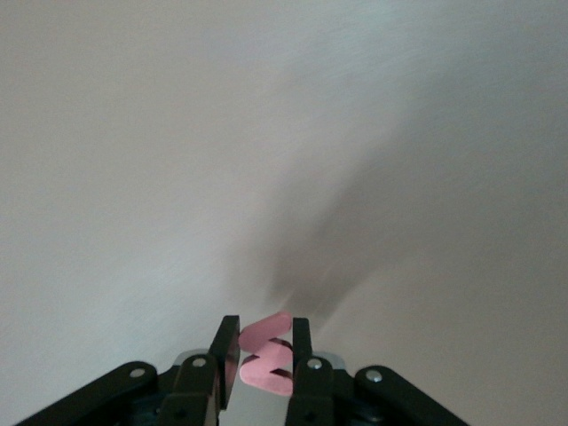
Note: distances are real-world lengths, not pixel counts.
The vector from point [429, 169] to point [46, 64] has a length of 21 centimeters.
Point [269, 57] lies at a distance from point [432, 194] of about 11 centimeters.
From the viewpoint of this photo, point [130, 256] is 19 centimeters away.
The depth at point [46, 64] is 18 centimeters.
